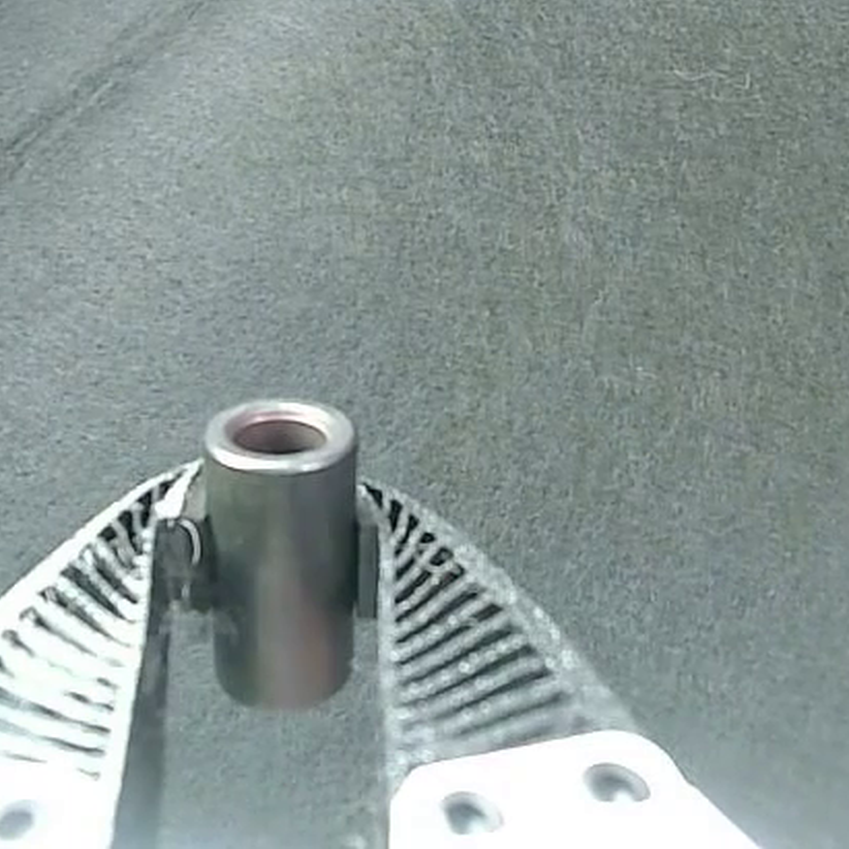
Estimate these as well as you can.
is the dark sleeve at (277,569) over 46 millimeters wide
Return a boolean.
False

